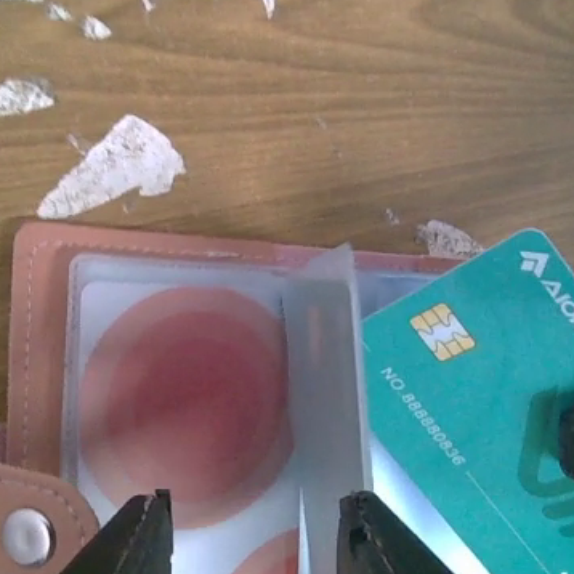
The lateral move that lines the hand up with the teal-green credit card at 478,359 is four centimetres right.
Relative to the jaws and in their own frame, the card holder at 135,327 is three centimetres left, one centimetre up and five centimetres forward.
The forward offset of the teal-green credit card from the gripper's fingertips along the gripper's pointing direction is three centimetres.
